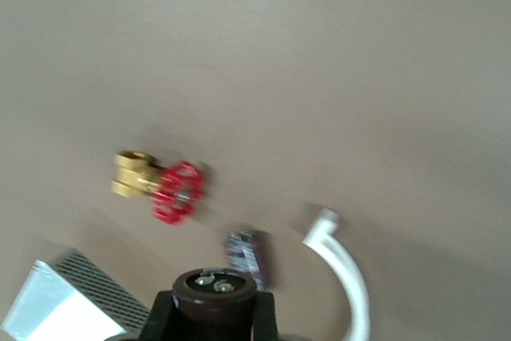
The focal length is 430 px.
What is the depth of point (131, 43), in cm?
34.6
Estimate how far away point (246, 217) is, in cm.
35.5
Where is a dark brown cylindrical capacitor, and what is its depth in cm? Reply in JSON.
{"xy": [213, 299], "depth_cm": 13.8}
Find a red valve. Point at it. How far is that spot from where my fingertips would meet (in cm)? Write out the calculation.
Where the fingertips would meet: pixel (214, 330), depth: about 16.4 cm
Red valve: pixel (179, 189), depth: about 32.6 cm
Ahead = object depth - fingertip depth = 32.6 - 16.4 = 16.2 cm
Right of the fingertips: about -3.6 cm
Down from the fingertips: about -4.7 cm
Total distance = sqrt(ahead^2 + right^2 + down^2) = sqrt(16.2^2 + (-3.6)^2 + (-4.7)^2) = 17.2 cm
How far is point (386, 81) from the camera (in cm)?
30.3
